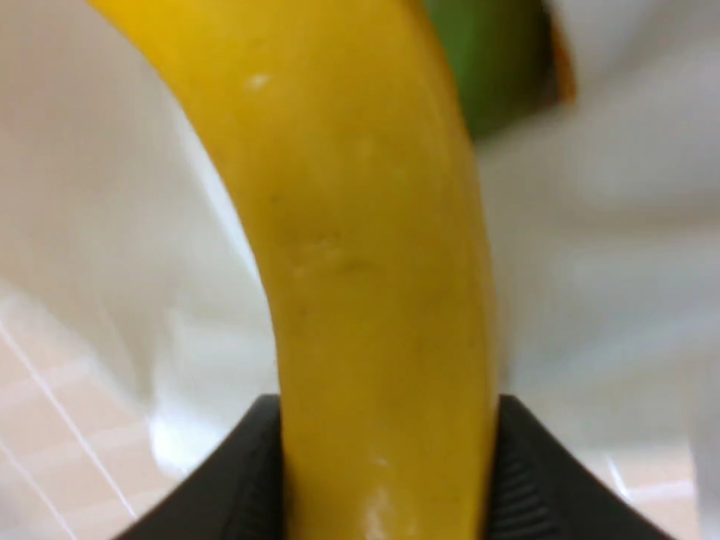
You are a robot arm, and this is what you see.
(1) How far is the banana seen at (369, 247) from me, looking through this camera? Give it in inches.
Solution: 3.1
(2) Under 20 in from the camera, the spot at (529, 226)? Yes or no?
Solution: yes
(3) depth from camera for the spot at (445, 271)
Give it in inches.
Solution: 3.2
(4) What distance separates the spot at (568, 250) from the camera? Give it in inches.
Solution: 8.4
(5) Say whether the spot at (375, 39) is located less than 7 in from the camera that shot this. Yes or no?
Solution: yes
